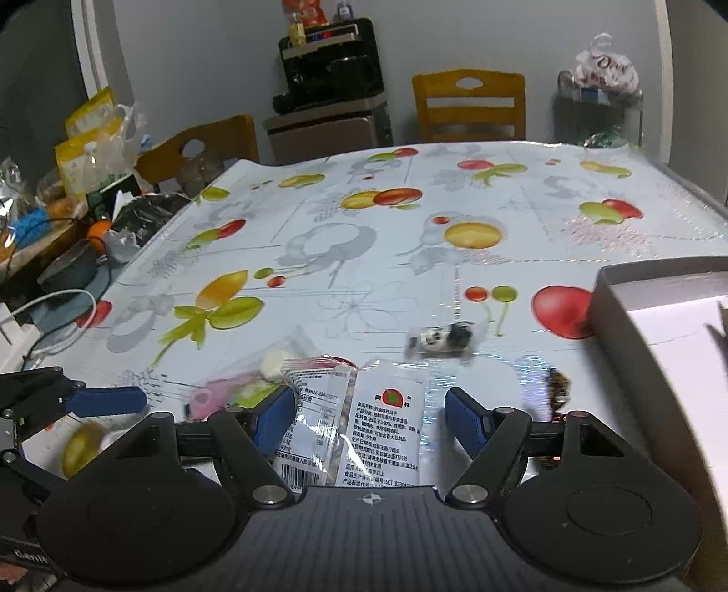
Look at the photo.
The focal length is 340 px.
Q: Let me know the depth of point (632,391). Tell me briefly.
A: The depth is 13.7 centimeters.
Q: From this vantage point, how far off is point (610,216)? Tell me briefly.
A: Roughly 29.2 centimeters from the viewpoint.
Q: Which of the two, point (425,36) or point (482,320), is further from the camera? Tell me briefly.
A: My answer is point (425,36).
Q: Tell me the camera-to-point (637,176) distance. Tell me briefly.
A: Its depth is about 36.9 centimeters.
